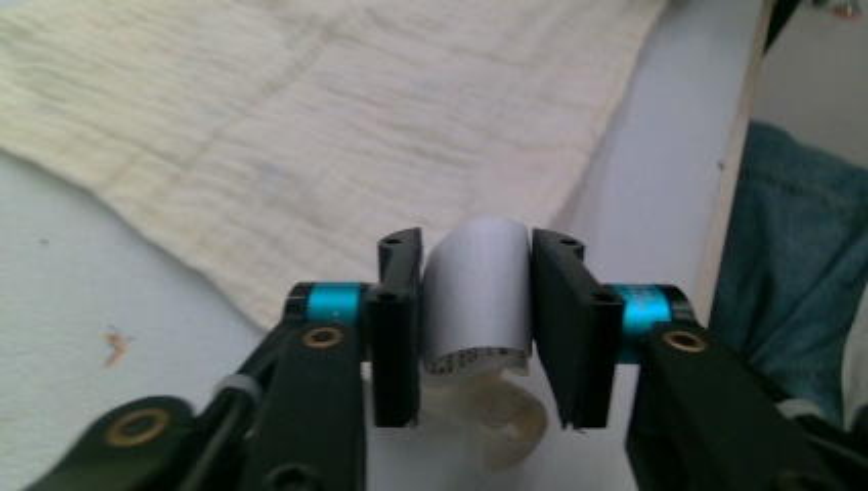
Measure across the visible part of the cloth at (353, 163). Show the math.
Actual size ≈ 21.5 cm
Opposite edges: (39, 163), (586, 163)
Size in the image = 586 - 39 = 547 px
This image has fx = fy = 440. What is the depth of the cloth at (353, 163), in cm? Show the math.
Depth = focal length * actual size / size in the image = 440 * 21.5 / 547 = 17.3 cm
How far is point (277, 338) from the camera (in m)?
0.076
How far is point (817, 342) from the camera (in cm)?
23.6
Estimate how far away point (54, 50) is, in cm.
21.7
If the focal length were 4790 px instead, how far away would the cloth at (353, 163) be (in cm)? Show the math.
Depth = focal length * actual size / size in the image = 4790 * 21.5 / 547 = 188.3 cm
